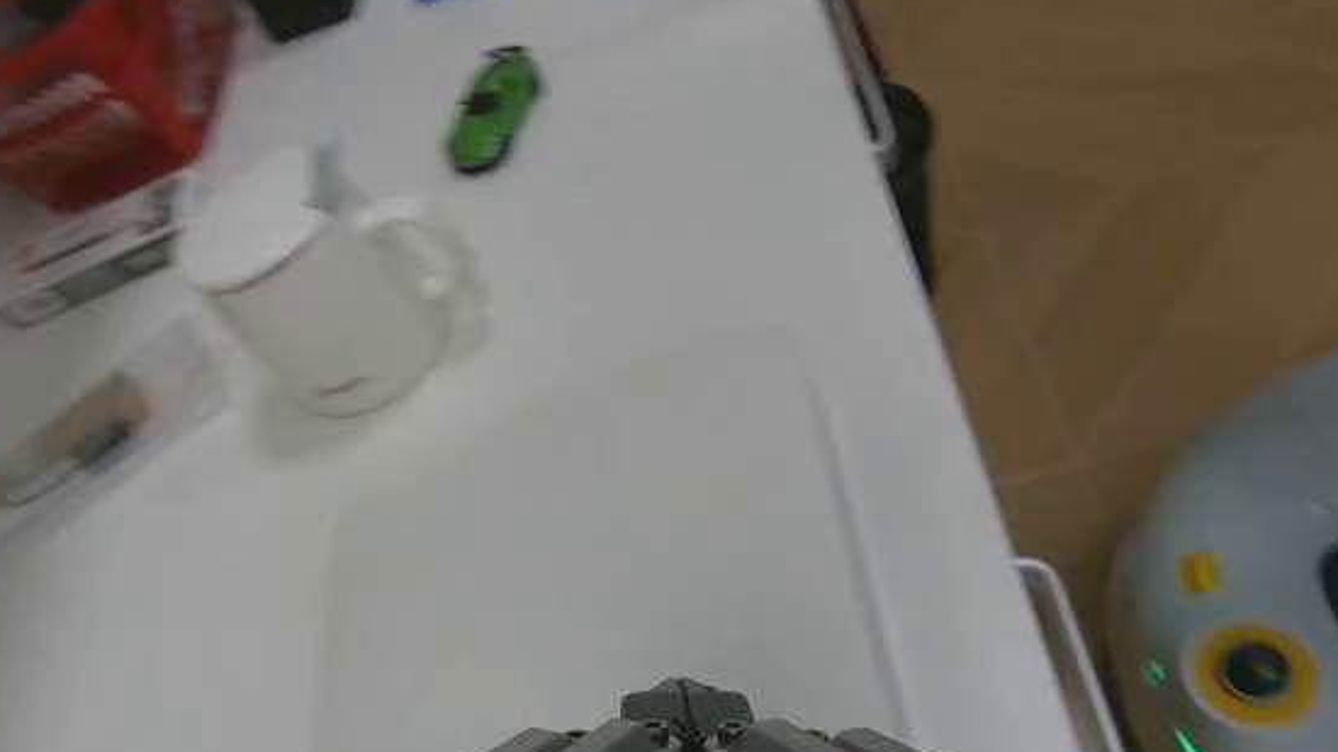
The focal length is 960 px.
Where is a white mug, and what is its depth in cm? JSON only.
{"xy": [324, 305], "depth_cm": 41.0}
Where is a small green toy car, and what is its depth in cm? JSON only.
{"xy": [487, 100], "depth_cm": 53.9}
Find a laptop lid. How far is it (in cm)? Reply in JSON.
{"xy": [585, 548], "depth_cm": 37.2}
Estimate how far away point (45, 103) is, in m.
0.588
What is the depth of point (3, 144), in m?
0.606
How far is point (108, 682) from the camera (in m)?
0.433
